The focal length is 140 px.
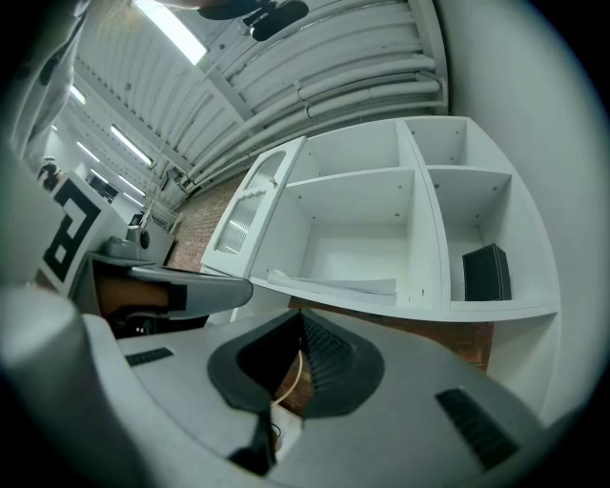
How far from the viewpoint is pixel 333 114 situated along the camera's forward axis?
92.0cm

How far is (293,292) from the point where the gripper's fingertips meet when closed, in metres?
0.175

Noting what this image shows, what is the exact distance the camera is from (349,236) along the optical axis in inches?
21.18

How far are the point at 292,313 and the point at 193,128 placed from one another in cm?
276.6

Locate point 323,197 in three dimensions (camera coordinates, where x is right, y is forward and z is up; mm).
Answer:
(65, 460, 139)

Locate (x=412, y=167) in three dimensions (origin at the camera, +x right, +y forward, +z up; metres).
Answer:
(0.262, 0.278, 0.176)

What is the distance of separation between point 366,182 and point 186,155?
3295 mm

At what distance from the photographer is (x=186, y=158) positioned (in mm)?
2122

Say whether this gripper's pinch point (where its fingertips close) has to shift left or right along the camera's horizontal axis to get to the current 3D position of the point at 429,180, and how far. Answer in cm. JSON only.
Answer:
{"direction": "right", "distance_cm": 28.1}

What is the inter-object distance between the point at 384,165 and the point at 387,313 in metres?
0.641

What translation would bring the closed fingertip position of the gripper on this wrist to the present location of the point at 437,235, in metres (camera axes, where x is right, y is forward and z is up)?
(0.241, 0.091, 0.060)

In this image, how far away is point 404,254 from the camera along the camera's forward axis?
1.360 ft

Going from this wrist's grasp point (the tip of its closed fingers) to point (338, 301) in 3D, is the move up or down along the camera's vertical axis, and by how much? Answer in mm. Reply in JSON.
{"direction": "down", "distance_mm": 50}

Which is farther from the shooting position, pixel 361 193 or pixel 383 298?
pixel 361 193

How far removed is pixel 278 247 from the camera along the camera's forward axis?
446mm

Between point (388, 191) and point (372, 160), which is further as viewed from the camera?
point (372, 160)

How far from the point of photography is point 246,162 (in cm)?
160.6

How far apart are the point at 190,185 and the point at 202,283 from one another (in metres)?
3.174

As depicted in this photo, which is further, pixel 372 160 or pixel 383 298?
pixel 372 160

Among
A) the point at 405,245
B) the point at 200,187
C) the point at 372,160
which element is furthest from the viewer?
the point at 200,187

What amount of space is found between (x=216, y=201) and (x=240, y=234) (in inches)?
61.67

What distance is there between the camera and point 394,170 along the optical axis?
11.65 inches

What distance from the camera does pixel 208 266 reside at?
447 millimetres

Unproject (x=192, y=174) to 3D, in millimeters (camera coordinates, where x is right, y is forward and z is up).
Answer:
(-1863, 1921, 1085)

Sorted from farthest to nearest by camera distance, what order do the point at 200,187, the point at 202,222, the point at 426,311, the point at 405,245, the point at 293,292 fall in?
the point at 200,187, the point at 202,222, the point at 405,245, the point at 293,292, the point at 426,311

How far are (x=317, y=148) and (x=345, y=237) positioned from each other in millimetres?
430

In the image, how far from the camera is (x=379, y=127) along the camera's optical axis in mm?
431
